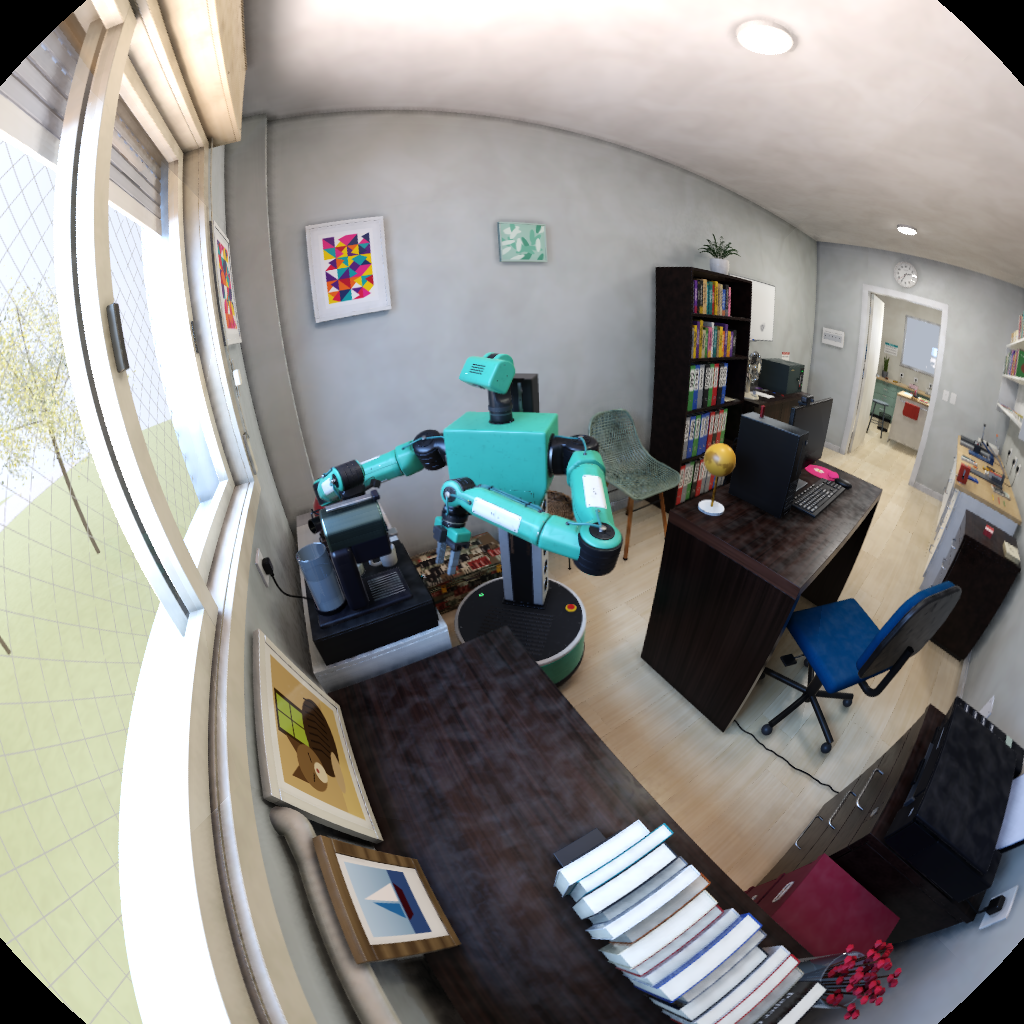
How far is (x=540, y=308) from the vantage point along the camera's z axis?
6.532ft

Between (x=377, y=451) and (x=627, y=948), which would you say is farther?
(x=377, y=451)

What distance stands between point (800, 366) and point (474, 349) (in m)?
3.22

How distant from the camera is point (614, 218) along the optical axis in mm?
1926

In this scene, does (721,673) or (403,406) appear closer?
(721,673)

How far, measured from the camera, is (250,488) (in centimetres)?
105.4

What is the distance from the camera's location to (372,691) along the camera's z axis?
936mm

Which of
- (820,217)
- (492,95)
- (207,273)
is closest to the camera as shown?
(207,273)

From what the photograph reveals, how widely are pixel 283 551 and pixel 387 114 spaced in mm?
2043

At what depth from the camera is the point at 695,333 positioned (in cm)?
221.2

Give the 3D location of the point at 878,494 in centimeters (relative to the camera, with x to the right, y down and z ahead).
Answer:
(174.3, -8.3, 134.5)

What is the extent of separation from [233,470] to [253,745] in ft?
2.96

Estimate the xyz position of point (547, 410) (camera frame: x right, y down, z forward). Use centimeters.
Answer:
(20.8, -59.5, 229.6)

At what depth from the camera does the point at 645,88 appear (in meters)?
0.98

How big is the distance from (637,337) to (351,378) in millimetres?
1800

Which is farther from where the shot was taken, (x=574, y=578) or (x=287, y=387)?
(x=574, y=578)

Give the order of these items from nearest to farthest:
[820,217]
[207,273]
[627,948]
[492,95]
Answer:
[627,948]
[207,273]
[492,95]
[820,217]

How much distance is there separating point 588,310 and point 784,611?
1.91 meters

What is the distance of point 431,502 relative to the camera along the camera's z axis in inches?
85.72

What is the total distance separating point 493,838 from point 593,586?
1.72m

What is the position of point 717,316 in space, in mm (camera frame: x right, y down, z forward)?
(1381, -1314, 2232)

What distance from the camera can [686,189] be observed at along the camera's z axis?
2035 mm

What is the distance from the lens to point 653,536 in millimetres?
2620
